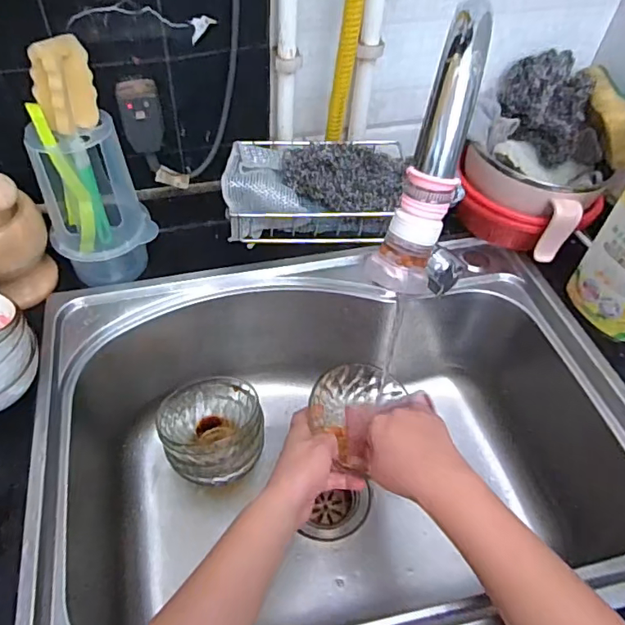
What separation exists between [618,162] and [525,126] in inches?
4.22

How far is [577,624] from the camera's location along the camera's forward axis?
0.352 metres

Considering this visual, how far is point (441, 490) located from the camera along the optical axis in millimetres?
425

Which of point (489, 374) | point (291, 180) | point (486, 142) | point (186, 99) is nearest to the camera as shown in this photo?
point (291, 180)

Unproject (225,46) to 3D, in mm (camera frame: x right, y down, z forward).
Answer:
(-93, -278, 533)

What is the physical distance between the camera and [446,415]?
2.307 feet

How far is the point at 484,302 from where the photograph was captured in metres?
0.645

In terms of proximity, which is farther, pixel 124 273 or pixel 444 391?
pixel 444 391

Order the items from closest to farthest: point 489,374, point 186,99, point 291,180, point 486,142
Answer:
point 291,180, point 186,99, point 486,142, point 489,374

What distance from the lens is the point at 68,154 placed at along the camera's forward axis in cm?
49.4

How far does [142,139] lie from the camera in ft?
1.788

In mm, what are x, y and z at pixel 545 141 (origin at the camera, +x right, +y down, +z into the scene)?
(275, -206, 652)

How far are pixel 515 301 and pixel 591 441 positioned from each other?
0.172 metres

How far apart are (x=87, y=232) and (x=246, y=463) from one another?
0.320 metres

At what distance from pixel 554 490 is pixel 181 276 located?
514 mm

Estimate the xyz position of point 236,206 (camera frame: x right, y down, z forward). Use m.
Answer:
(-0.072, -0.097, 0.471)

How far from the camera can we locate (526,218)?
2.021ft

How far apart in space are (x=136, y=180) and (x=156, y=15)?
172 mm

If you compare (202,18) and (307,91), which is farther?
(307,91)

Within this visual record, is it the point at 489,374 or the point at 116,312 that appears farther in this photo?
the point at 489,374

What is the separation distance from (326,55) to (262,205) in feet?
0.729

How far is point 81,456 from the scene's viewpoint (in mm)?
538

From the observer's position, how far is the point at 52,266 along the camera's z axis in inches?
23.47
